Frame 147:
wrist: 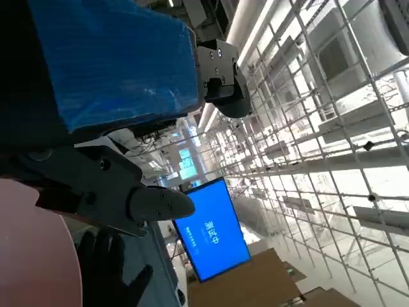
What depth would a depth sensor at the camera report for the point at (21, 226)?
0.300 m.
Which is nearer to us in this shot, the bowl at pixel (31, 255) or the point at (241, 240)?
The closer one is the bowl at pixel (31, 255).
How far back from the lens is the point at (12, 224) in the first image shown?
Close to 0.291 m.
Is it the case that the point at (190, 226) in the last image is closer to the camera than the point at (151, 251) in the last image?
Nope
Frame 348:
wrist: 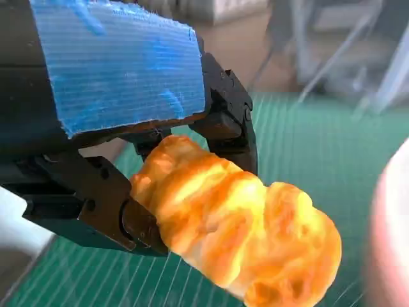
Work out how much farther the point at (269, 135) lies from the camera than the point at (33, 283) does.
by 0.106 m
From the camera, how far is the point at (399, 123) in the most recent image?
Its depth is about 0.290 m.
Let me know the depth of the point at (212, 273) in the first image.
The camera is 1.562 m from the point at (212, 273) in the first image.
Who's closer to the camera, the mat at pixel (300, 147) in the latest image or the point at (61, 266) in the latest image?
The point at (61, 266) in the latest image is closer to the camera.
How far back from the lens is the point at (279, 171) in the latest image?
The point at (279, 171) in the latest image sits about 0.247 m away.
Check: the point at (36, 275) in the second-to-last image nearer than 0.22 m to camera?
Nope
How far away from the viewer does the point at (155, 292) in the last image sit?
0.172 m, roughly.
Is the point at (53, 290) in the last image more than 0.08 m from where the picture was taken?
Yep
